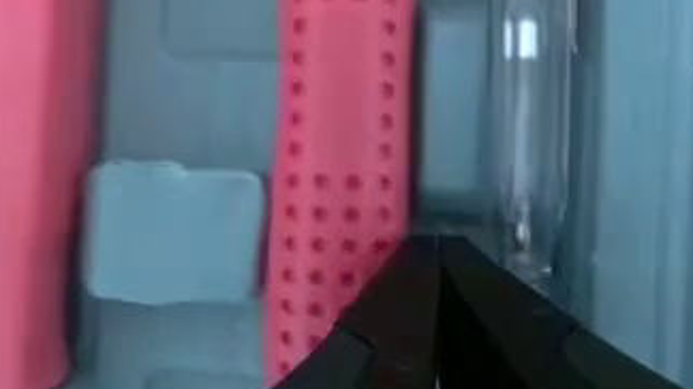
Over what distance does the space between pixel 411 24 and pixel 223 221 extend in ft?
0.143

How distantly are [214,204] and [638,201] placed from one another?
0.216 ft

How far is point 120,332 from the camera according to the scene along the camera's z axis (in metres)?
0.128

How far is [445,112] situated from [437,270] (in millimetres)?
34

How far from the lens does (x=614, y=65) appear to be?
0.101 metres

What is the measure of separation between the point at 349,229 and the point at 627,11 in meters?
0.053

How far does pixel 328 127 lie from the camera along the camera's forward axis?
105 millimetres

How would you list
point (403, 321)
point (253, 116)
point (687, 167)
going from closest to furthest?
1. point (403, 321)
2. point (687, 167)
3. point (253, 116)

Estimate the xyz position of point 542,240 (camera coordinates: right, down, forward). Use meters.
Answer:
(0.031, 0.007, 0.111)

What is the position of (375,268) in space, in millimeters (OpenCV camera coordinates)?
(4, 11, 106)

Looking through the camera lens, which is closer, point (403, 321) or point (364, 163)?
point (403, 321)

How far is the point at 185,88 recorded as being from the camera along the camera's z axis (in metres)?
0.125

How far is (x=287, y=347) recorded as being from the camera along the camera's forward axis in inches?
4.26

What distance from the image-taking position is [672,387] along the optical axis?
6.2 cm

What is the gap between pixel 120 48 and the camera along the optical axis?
12.6 centimetres

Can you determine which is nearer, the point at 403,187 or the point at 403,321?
the point at 403,321

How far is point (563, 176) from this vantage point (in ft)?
0.360

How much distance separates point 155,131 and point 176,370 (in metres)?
0.043

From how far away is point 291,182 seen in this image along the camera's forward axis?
0.108 metres

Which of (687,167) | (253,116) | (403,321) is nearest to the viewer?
(403,321)

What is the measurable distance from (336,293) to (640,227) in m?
0.046

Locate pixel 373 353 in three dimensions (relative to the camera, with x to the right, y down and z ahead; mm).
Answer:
(3, 15, 68)
